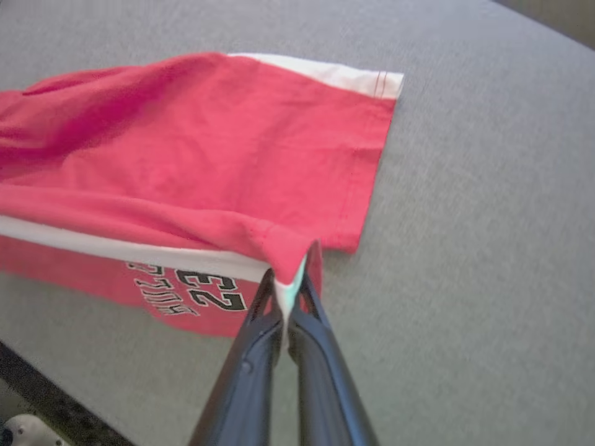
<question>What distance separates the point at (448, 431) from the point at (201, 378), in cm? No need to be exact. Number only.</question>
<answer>17</answer>
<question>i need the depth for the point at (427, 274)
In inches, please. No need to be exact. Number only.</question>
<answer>9</answer>
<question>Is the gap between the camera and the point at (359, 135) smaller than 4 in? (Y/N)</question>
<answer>N.</answer>
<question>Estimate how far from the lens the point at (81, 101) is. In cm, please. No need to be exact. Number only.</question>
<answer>22</answer>
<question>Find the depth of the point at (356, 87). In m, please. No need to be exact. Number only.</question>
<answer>0.25</answer>
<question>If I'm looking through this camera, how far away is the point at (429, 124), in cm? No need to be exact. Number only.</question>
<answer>25</answer>
